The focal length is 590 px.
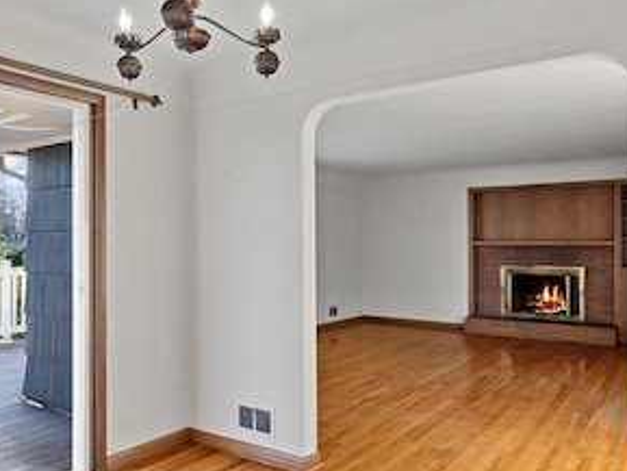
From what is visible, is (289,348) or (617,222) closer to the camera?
(289,348)

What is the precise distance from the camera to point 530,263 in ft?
27.2

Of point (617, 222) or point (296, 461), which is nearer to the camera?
point (296, 461)

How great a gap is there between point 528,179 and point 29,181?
6143 millimetres

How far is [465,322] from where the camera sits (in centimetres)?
834

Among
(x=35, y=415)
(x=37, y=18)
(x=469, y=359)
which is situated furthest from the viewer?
(x=469, y=359)

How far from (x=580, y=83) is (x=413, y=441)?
2.59 metres

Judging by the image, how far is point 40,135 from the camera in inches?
179

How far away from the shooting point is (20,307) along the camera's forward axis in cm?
676

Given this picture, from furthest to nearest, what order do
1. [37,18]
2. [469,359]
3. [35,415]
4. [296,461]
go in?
[469,359], [35,415], [296,461], [37,18]

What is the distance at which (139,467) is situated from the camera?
3173mm

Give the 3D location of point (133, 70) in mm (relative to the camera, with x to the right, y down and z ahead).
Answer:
(-520, -469, 1637)

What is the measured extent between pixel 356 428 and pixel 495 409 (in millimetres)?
1217

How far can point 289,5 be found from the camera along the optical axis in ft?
8.98

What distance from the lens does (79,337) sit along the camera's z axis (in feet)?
9.97

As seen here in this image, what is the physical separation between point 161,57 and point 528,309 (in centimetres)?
647

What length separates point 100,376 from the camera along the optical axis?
3052 millimetres

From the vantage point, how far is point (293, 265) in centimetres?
333

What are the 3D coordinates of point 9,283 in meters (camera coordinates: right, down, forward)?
(-3.67, 0.58, 6.65)

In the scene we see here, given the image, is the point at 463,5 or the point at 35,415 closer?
the point at 463,5

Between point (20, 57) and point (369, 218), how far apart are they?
6980 millimetres

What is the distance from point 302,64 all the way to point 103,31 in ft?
3.52

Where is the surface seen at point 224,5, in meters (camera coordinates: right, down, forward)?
(-0.42, -1.04, 2.68)
